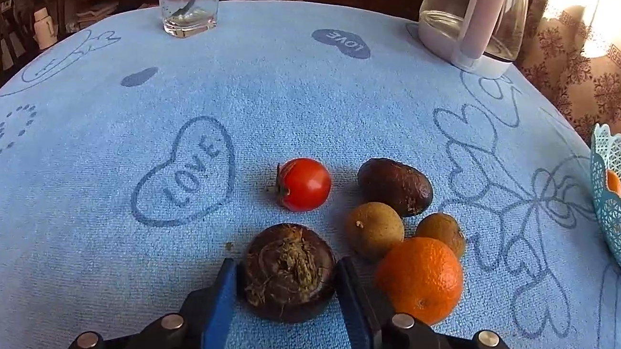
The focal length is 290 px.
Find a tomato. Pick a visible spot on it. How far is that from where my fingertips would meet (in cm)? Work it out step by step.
Where the fingertips would meet: pixel (286, 266), depth ≈ 13.1 cm
Tomato: pixel (304, 182), depth ≈ 13.9 cm
Ahead = object depth − fingertip depth = 13.9 − 13.1 = 0.8 cm
Right of the fingertips ≈ 0.8 cm
Down from the fingertips ≈ -3.8 cm
Distance = √(ahead² + right² + down²) = √(0.8² + 0.8² + (-3.8)²) = 4.0 cm
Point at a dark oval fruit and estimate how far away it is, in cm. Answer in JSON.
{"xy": [389, 182], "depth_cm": 13.4}
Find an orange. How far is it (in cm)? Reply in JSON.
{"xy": [421, 272], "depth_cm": 10.0}
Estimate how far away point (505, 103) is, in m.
0.25
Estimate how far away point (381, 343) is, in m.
0.07
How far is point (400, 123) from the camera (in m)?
0.20
